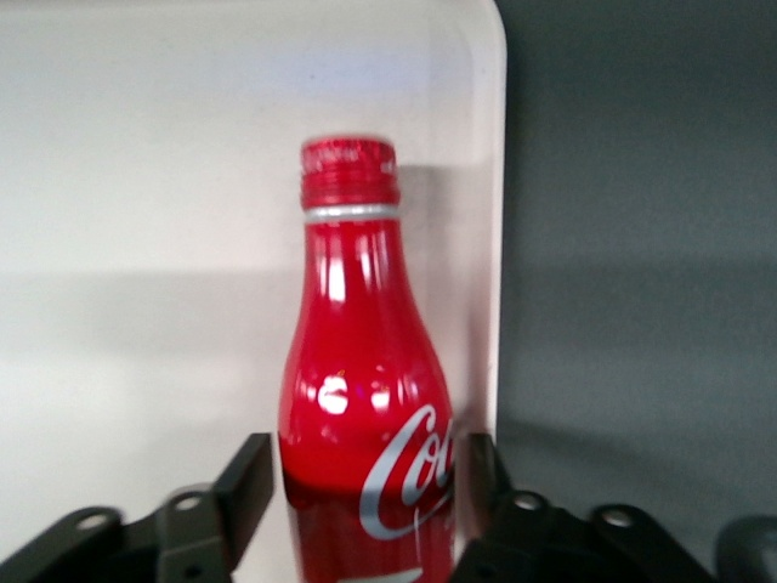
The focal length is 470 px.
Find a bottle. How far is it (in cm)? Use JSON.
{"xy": [366, 436], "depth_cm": 12.1}
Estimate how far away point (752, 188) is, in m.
0.15
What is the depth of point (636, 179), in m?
0.16
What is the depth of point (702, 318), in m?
0.16
